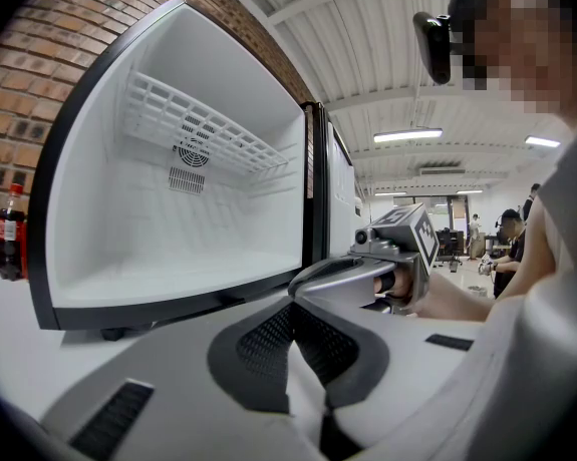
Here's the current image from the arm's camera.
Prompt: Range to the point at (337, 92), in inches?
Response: The camera is 62.1 inches from the point at (337, 92).

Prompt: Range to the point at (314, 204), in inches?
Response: The camera is 13.2 inches from the point at (314, 204).

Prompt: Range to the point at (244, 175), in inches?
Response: The camera is 17.4 inches from the point at (244, 175).

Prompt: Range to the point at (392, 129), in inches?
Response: The camera is 79.4 inches from the point at (392, 129).

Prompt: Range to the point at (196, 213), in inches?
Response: The camera is 13.6 inches from the point at (196, 213).

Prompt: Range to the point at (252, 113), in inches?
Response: The camera is 12.9 inches from the point at (252, 113).

